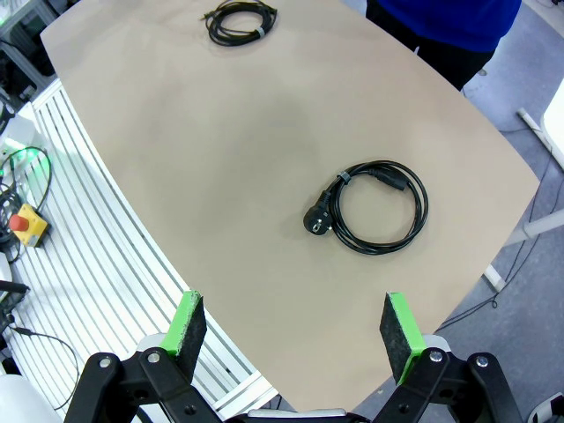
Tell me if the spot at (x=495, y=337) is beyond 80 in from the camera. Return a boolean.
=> False
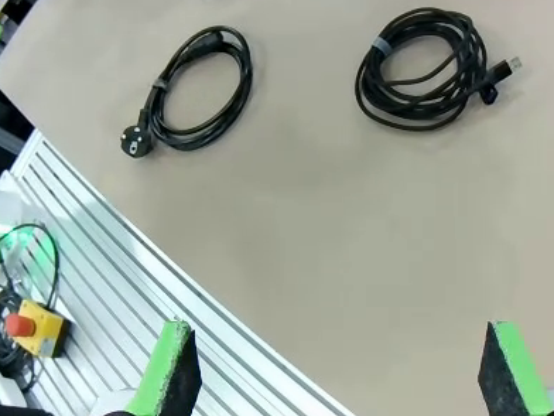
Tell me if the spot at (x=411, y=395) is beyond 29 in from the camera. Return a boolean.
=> False
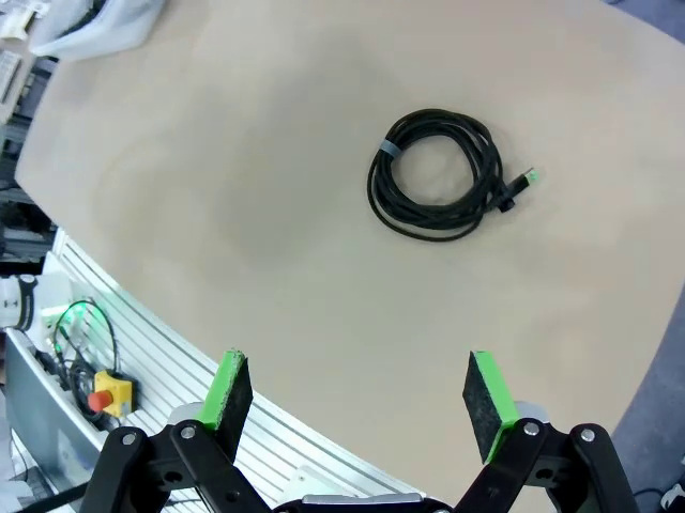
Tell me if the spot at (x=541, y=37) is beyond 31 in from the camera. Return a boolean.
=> False
